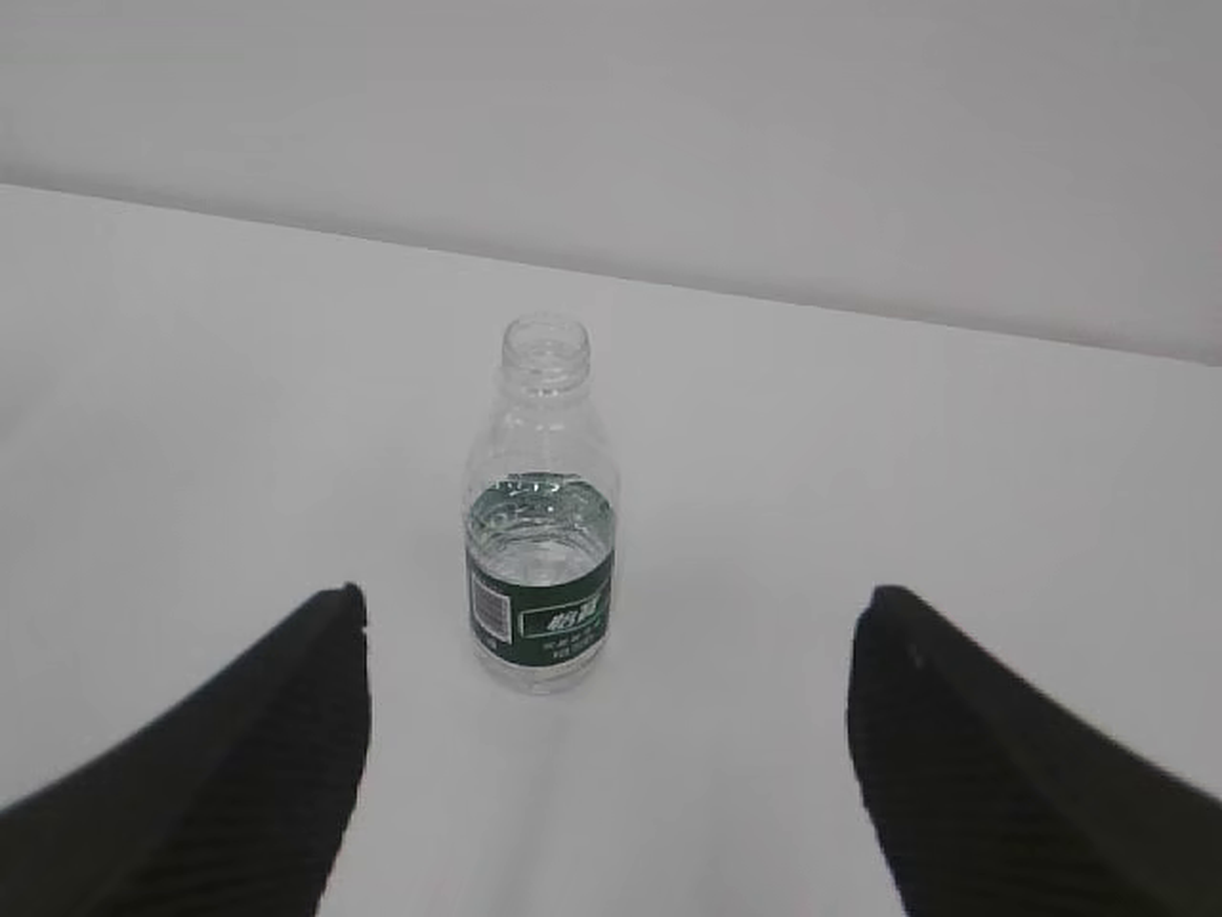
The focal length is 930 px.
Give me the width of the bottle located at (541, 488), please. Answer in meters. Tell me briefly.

Probably around 0.057 m.

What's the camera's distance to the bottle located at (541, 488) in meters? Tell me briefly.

Roughly 0.333 m from the viewpoint.

